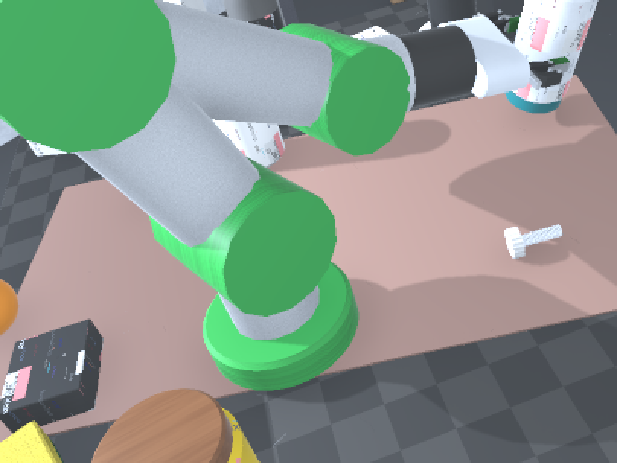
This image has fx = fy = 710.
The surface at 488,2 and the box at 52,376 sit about 247.4 cm from each other.
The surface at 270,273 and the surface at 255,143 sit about 33.2 cm from each other.
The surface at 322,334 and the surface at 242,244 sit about 12.5 cm from each other.
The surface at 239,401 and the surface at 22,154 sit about 61.9 cm from each other.
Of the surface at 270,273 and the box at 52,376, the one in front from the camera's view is the surface at 270,273.
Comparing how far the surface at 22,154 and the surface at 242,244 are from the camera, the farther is the surface at 22,154.
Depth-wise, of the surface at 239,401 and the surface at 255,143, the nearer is the surface at 239,401.
